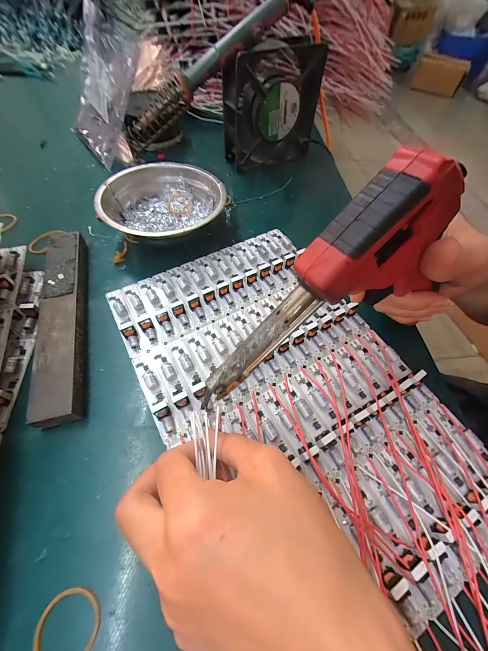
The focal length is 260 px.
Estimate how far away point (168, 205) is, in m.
0.27
